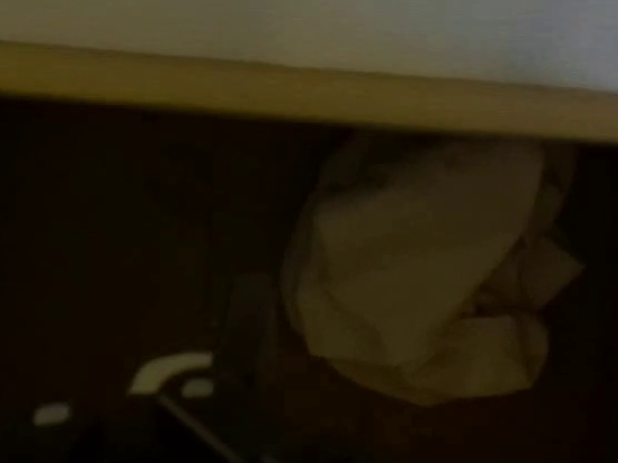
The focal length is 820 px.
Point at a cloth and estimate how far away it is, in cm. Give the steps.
Position in the image: (430, 264)
Opposite edges: (285, 264), (574, 276)
Size in the image = sqrt((574 - 285)^2 + (276 - 264)^2) = 289 px
Physical size: about 19.2 cm
Depth = focal length * physical size / size in the image = 820 * 19.2 / 289 = 54.5 cm
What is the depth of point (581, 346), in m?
0.566
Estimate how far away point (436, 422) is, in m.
0.573
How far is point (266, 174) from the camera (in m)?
0.539
